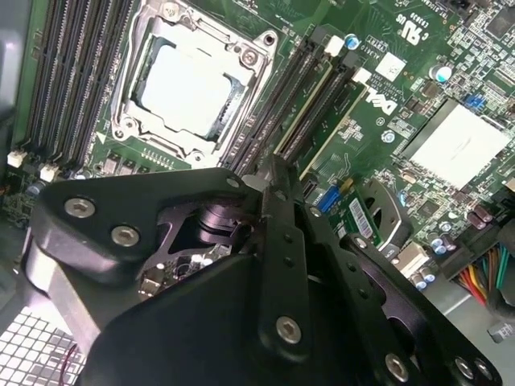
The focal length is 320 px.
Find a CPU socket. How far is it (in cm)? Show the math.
Pixel: (194, 80)
Opposite edges: (169, 153), (211, 19)
Size in the image = √((211 − 169)² + (153 − 19)²) = 140 px
Real size ≈ 8.3 cm
Distance from the camera = focal length × real size / size in the image = 320 × 8.3 / 140 = 19.0 cm
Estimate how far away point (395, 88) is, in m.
0.184
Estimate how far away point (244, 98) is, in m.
0.187
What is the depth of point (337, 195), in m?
0.211
